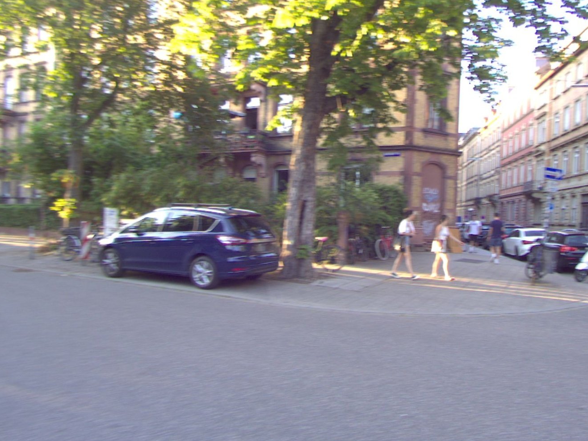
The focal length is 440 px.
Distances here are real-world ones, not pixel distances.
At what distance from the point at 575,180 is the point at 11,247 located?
120ft

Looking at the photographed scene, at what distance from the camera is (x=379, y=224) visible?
15.3 m

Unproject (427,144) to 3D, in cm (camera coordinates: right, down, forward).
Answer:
(608, -334, 1954)

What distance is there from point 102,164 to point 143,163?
3.33 metres

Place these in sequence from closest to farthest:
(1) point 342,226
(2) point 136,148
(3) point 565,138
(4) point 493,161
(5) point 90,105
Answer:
(1) point 342,226 → (5) point 90,105 → (2) point 136,148 → (3) point 565,138 → (4) point 493,161

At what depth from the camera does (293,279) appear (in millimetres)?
10302

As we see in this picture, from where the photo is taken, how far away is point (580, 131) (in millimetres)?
32079

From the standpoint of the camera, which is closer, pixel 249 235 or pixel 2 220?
pixel 249 235

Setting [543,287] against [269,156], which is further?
[269,156]

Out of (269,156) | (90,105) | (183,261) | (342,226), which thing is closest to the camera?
(183,261)

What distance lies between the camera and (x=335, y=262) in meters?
13.1

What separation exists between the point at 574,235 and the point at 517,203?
124 feet

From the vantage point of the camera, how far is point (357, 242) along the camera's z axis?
14418 mm

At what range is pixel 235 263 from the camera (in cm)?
908

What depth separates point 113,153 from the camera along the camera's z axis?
65.7 ft

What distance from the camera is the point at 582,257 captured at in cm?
1212

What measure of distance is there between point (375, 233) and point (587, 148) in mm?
25874

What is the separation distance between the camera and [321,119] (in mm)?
11358

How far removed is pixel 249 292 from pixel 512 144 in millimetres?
51063

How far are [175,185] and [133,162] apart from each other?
431 cm

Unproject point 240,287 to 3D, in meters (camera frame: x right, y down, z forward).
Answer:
(-1.08, 1.33, 9.17)

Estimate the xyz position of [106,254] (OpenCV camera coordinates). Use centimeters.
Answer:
(-435, 76, 1080)

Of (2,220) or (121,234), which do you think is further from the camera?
(2,220)
